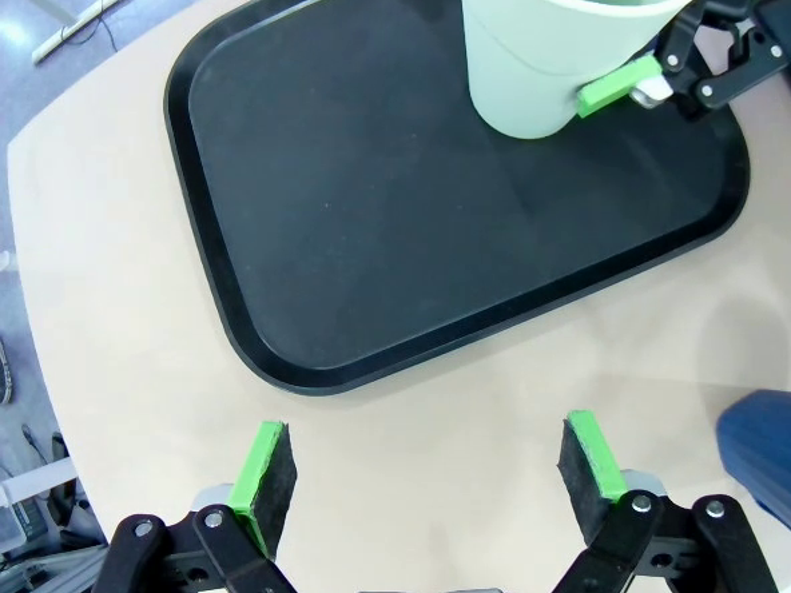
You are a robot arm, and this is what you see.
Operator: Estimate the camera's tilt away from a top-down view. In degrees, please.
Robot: Roughly 7°.
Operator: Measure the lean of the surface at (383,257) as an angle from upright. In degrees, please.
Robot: Roughly 90°.
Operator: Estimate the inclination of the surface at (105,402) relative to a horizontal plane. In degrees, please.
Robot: Roughly 0°.
